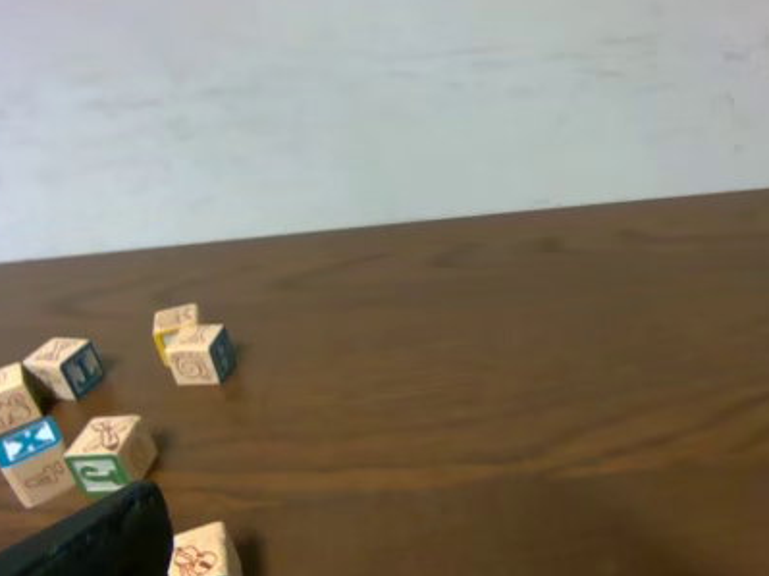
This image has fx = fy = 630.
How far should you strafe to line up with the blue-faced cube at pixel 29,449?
Probably 9.1 inches to the left.
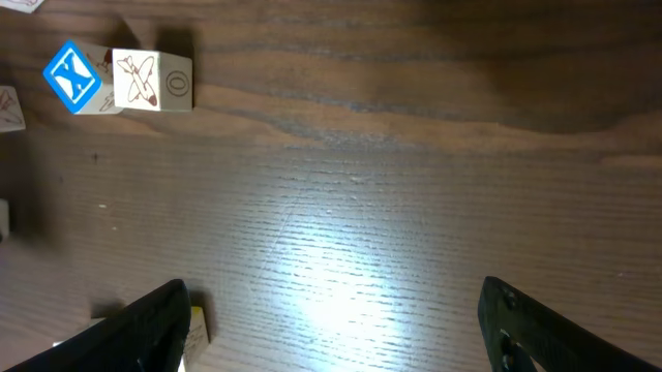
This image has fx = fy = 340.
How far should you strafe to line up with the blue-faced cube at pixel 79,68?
Probably 5.4 inches to the left.
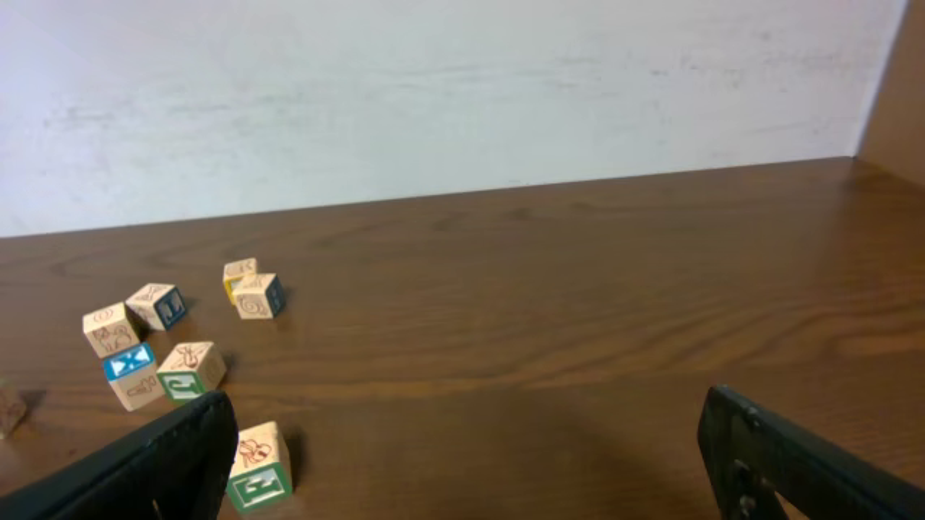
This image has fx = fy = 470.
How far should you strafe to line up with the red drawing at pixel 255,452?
Probably 4.4 inches to the left.
